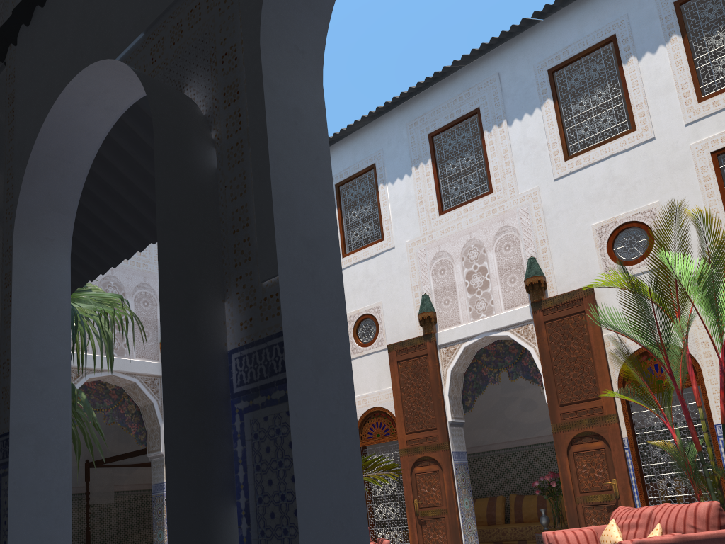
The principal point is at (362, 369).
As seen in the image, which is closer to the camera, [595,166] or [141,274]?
[595,166]

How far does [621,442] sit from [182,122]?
471 centimetres

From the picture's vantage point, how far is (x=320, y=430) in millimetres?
918

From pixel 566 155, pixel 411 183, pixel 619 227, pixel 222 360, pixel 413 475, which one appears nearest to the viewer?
pixel 222 360

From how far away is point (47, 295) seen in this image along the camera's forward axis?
1631 mm

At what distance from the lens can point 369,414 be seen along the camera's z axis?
6947 mm

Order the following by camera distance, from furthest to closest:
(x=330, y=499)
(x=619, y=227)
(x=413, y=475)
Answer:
(x=413, y=475) → (x=619, y=227) → (x=330, y=499)

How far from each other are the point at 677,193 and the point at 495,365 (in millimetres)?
2213

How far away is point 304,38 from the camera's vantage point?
108cm

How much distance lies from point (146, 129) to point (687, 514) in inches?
133

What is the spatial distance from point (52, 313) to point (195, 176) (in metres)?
0.66

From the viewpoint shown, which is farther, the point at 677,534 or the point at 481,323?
the point at 481,323

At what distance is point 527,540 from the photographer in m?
7.31

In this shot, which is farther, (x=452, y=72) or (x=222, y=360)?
(x=452, y=72)

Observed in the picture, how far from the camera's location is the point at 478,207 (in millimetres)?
6275

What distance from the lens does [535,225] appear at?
5.86 metres

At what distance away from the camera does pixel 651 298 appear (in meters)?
3.99

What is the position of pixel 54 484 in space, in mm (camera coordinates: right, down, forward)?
(-766, 283, 1541)

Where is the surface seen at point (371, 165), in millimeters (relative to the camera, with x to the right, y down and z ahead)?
(104, -2401, 7282)

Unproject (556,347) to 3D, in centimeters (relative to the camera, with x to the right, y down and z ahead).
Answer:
(174, -20, 554)

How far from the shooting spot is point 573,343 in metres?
5.46

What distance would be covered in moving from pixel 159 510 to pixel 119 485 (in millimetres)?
2878

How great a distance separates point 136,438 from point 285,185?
594 cm
